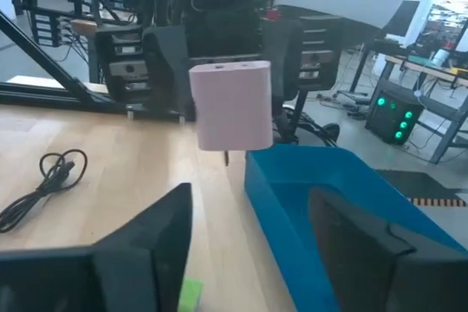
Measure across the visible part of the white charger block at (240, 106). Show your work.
Real size ~ 3.8 cm
Edges: (196, 109), (271, 104)
Size in pixels = sqrt((271 - 196)**2 + (109 - 104)**2) = 75 px
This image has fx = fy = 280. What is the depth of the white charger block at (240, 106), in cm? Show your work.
Depth = focal length * real size / size in pixels = 280 * 3.8 / 75 = 14.2 cm
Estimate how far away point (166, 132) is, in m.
0.56
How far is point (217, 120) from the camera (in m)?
0.15
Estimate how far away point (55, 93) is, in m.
0.58
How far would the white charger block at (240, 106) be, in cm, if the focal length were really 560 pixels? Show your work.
Depth = focal length * real size / size in pixels = 560 * 3.8 / 75 = 28.4 cm
